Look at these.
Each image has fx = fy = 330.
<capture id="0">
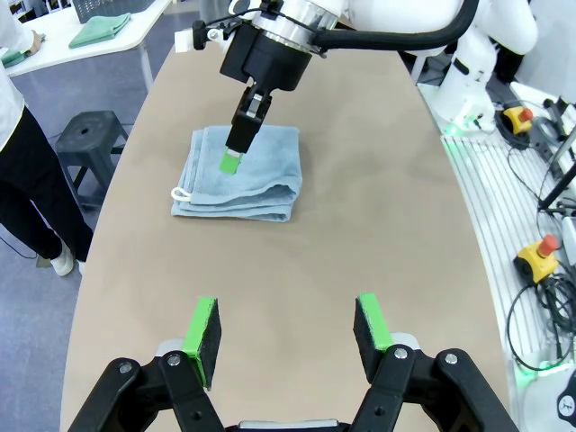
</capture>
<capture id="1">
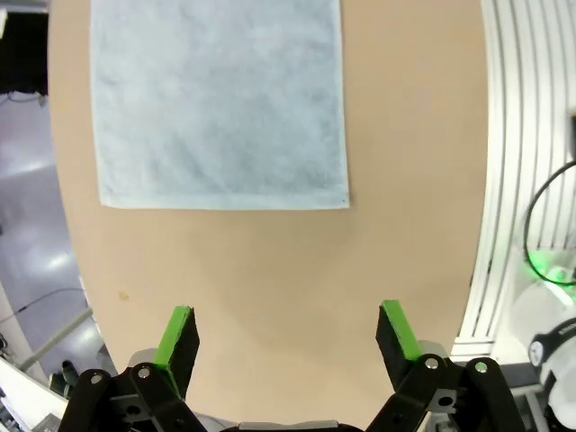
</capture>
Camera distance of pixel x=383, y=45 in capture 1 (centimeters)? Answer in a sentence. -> Judging by eye, pixel x=383, y=45 in capture 1 is 27.9 centimetres from the camera.
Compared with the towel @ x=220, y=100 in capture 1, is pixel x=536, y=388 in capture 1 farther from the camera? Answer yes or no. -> Yes
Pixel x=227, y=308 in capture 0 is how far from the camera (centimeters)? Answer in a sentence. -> Measured from the camera, pixel x=227, y=308 in capture 0 is 39.1 centimetres away.
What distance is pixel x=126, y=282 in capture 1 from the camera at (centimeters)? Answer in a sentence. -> The range from the camera to pixel x=126, y=282 in capture 1 is 46.3 centimetres.
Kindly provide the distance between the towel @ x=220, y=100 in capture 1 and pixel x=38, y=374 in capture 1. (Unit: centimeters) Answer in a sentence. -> The straight-line distance between the towel @ x=220, y=100 in capture 1 and pixel x=38, y=374 in capture 1 is 385.5 centimetres.
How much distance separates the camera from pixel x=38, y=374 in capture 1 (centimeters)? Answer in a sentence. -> Judging by eye, pixel x=38, y=374 in capture 1 is 251.7 centimetres from the camera.
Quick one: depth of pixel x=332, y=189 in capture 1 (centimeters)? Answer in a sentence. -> Along the camera's viewing axis, pixel x=332, y=189 in capture 1 is 33.8 centimetres out.
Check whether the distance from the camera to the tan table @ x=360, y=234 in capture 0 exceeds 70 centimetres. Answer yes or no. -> No
